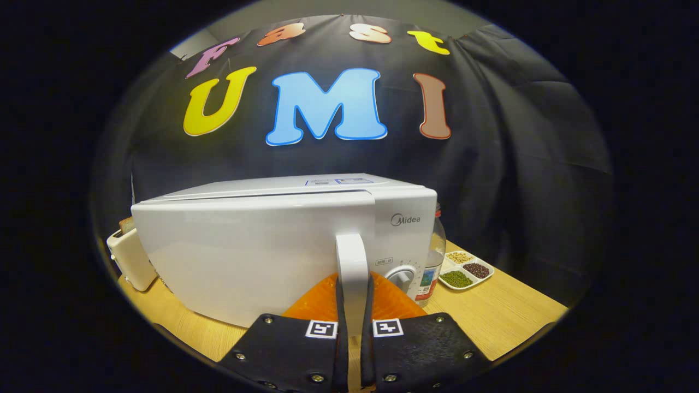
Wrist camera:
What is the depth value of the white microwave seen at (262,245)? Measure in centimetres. ~13.0 cm.
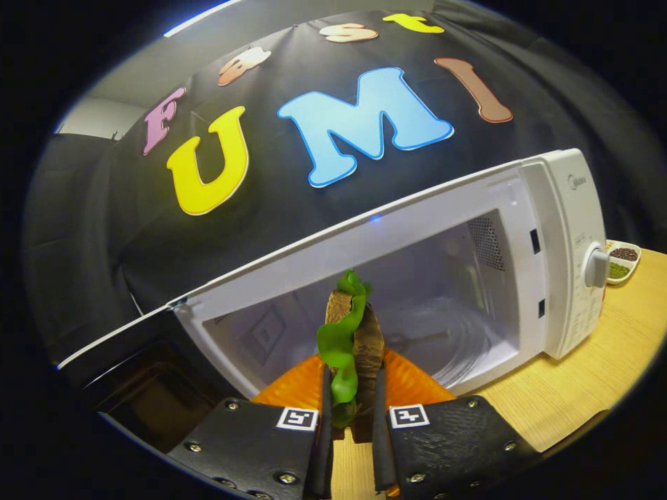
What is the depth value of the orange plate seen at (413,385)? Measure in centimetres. ~8.3 cm.
